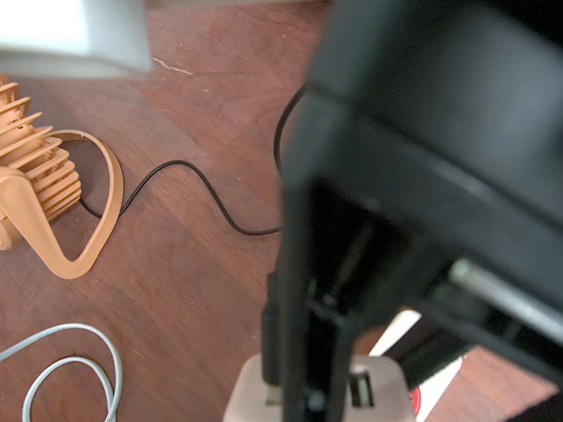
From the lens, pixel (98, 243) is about 30.3 cm away.
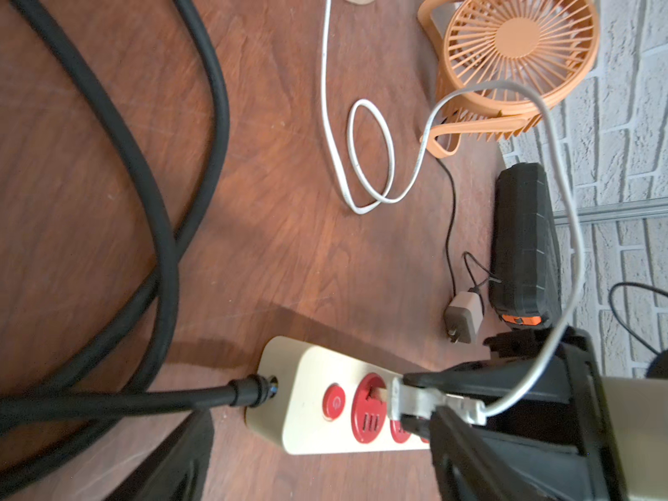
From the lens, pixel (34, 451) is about 7.8 cm away.
